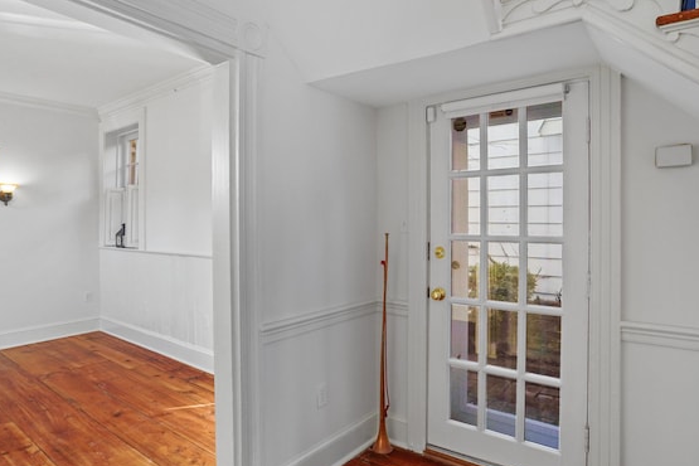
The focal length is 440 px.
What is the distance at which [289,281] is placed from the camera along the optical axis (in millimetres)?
2209

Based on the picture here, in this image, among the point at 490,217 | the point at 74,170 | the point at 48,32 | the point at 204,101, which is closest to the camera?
the point at 490,217

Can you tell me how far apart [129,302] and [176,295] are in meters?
1.02

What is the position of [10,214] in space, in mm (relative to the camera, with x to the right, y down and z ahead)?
(-3616, -196, 4656)

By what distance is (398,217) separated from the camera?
273 centimetres

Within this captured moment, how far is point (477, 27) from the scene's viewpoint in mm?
1713

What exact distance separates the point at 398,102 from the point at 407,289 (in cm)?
115

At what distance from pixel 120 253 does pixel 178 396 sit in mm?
2254

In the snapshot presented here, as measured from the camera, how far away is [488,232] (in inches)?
94.8

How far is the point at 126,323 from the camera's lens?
4.84 meters

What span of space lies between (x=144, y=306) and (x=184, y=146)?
1.77 metres

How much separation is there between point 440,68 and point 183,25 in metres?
1.14

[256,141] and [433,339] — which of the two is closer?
[256,141]

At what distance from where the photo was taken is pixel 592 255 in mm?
2107

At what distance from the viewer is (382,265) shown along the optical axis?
280 cm

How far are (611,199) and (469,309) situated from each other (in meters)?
0.92

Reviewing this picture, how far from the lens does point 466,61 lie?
1.96 m

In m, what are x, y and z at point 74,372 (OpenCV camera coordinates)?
(-2.42, 1.22, 3.86)

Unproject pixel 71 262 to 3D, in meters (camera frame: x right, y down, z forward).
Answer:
(-3.23, 0.34, 5.08)

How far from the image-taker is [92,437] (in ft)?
8.98

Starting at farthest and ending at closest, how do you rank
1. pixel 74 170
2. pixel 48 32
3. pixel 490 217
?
1. pixel 74 170
2. pixel 48 32
3. pixel 490 217

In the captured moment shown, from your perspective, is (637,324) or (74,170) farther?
(74,170)
